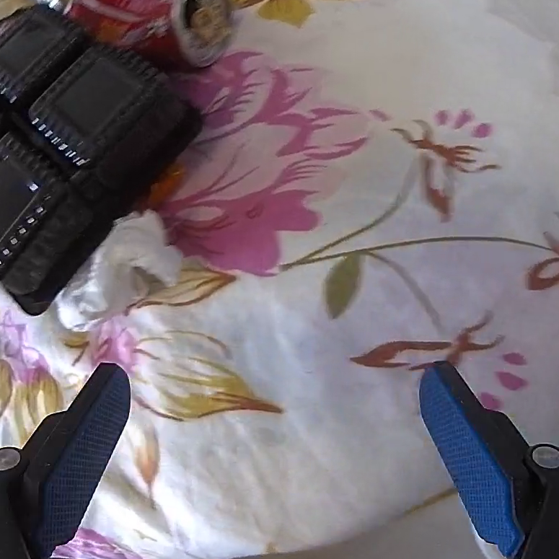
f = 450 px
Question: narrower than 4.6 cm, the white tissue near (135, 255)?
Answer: yes

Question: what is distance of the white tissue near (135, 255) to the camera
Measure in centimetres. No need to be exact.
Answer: 16

